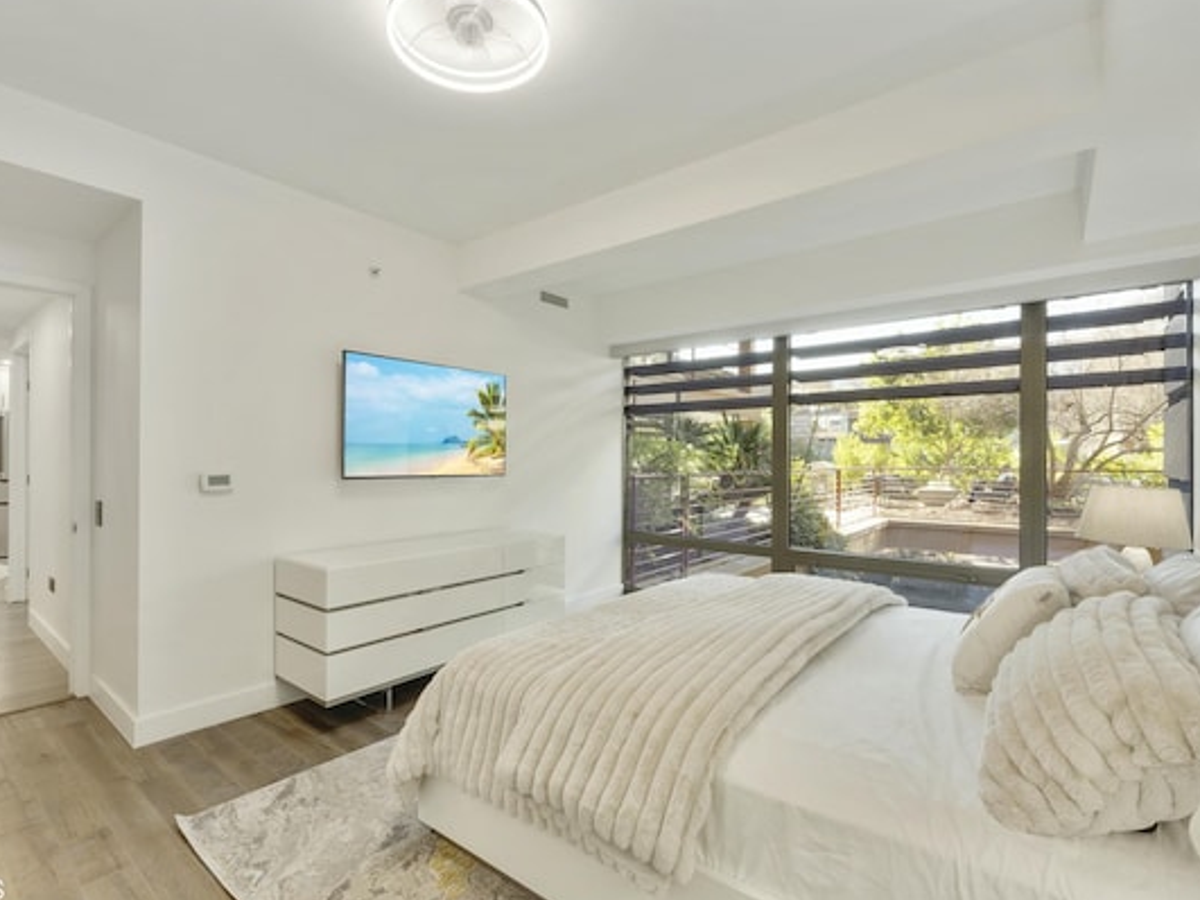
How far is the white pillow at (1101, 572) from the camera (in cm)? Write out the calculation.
Opposite edges: (1061, 580), (1144, 573)
Actual size ≈ 25.0 cm
Size in the image = √((1144 − 1061)² + (580 − 573)²) = 83 px
Focal length ≈ 600 px
Depth = focal length × actual size ÷ size in the image = 600 × 25.0 ÷ 83 = 180.7 cm
